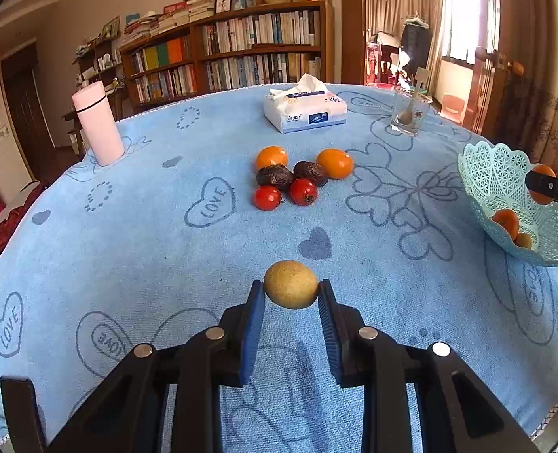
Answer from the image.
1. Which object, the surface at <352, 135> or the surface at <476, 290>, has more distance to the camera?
the surface at <352, 135>
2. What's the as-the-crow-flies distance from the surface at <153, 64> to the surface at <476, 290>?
around 2.122 meters
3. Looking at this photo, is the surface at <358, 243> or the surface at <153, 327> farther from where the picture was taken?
the surface at <358, 243>
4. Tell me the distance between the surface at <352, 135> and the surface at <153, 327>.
around 0.367 meters
